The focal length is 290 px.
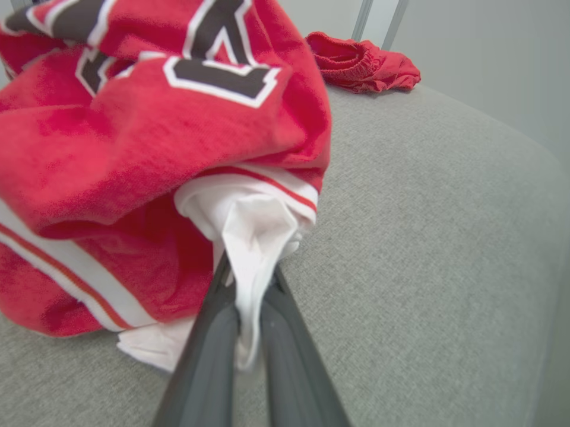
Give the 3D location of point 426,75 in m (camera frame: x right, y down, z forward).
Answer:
(0.475, -0.466, 1.020)

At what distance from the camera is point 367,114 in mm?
331

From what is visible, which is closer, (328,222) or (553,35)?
(328,222)

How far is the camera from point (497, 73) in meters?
0.887

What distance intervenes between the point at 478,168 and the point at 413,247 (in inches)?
6.50

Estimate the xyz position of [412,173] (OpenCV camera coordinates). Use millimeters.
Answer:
(110, -34, 266)

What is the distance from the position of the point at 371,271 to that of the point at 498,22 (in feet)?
3.360

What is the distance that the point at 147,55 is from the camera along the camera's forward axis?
0.253 ft

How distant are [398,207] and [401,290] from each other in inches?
2.83

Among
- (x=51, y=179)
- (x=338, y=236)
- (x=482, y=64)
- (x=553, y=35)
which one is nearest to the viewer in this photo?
(x=51, y=179)

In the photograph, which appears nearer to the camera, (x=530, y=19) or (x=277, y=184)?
(x=277, y=184)

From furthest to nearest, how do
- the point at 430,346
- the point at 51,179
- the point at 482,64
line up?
the point at 482,64 > the point at 430,346 > the point at 51,179

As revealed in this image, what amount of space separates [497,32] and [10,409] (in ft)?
3.867

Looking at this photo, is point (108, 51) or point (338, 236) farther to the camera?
point (338, 236)

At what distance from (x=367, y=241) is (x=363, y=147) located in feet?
0.372

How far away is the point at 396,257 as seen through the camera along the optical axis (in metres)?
0.194

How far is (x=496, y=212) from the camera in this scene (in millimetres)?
266

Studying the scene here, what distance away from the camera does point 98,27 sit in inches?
2.98

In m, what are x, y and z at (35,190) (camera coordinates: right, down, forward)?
(-0.064, -0.006, 0.068)

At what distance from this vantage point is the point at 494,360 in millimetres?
170

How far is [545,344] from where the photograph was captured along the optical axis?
18.9 centimetres

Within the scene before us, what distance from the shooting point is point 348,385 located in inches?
5.32
